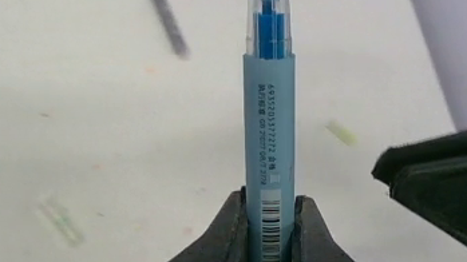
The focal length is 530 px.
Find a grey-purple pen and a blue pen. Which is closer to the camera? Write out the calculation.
Grey-purple pen: pixel (161, 2), depth ≈ 51.4 cm
Blue pen: pixel (270, 100), depth ≈ 11.0 cm
Compare the depths: 11.0 < 51.4
Answer: blue pen
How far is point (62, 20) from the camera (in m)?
0.439
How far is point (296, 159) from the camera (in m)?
0.568
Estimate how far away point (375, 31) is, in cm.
75.7
